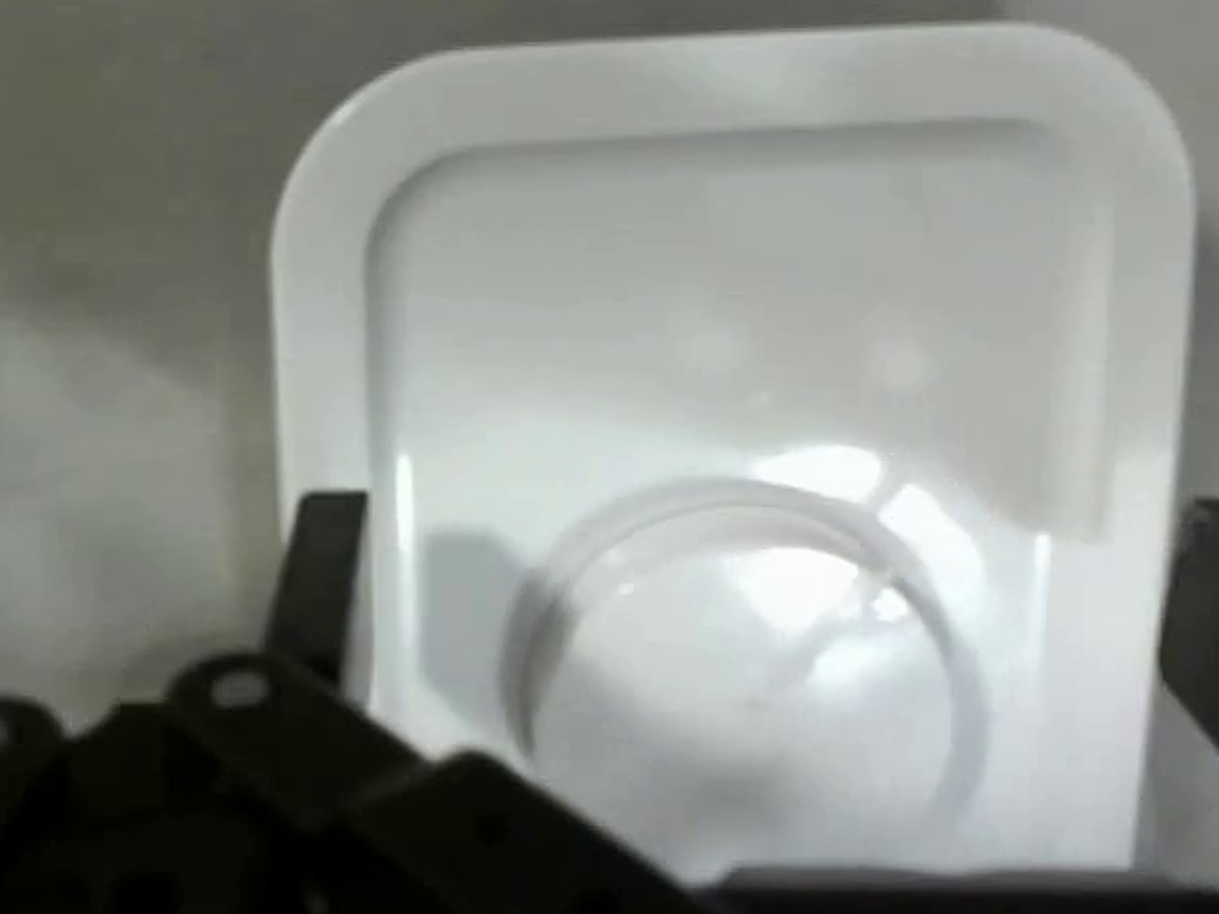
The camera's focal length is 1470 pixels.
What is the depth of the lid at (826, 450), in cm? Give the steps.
Actual span ≈ 10.4 cm
Opposite edges: (283, 465), (1175, 441)
Span in pixels = √((1175 - 283)² + (465 - 441)²) = 892 px
Distance from the camera = focal length · actual span / span in pixels = 1470 · 10.4 / 892 = 17.1 cm
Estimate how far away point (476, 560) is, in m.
0.17
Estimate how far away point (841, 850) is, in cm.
17.7
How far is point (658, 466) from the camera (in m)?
0.17
